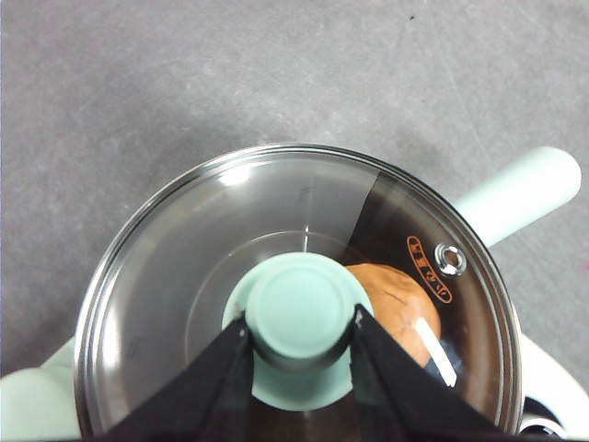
Of point (410, 34) and point (556, 410), nearest the camera position is point (556, 410).
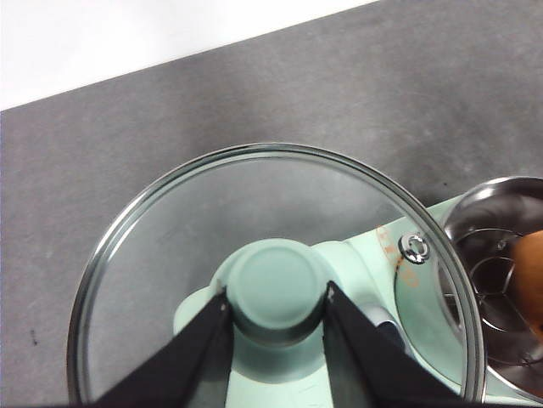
Of point (395, 91) and point (253, 246), nearest the camera position is point (253, 246).
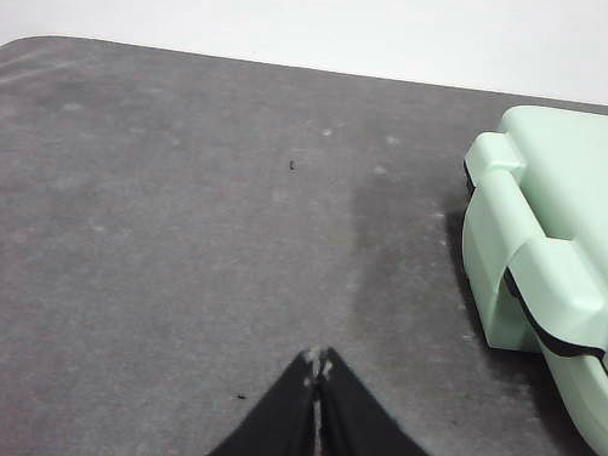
Of point (74, 16) and point (98, 340), nearest the camera position is point (98, 340).
